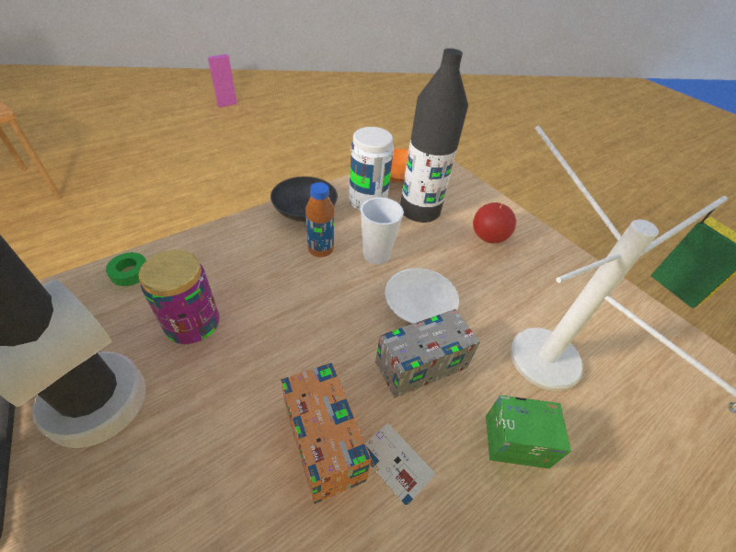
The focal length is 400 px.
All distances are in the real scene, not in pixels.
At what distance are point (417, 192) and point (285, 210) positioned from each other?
267mm

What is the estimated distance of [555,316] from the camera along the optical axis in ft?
2.25

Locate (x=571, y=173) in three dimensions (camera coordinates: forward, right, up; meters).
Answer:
(0.477, 0.242, 0.122)

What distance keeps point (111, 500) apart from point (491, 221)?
0.70 m

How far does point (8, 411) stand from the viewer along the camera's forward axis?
505 millimetres

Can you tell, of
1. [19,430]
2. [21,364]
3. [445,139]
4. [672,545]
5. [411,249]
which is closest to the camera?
[21,364]

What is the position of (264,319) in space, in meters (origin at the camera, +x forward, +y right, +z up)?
(0.639, -0.165, -0.070)

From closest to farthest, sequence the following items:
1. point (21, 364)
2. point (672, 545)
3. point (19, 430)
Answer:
point (21, 364) → point (672, 545) → point (19, 430)

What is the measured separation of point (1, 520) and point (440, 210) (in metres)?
0.78

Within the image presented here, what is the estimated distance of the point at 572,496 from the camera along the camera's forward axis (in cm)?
49.4

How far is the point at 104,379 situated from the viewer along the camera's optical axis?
1.591 feet

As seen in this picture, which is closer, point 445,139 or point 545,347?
point 545,347

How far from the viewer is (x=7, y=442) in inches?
18.98

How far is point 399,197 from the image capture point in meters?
0.88

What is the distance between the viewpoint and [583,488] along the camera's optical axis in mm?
501

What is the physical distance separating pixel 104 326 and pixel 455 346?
1.721 feet

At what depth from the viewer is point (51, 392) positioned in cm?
43.5

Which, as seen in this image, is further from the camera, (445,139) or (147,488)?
(445,139)

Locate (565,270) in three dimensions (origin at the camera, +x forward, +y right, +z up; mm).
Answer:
(762, 375, 10)

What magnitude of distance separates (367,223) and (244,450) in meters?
0.38

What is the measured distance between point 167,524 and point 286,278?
1.253 feet

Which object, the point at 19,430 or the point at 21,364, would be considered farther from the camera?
the point at 19,430

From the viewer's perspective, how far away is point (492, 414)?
52.7 cm
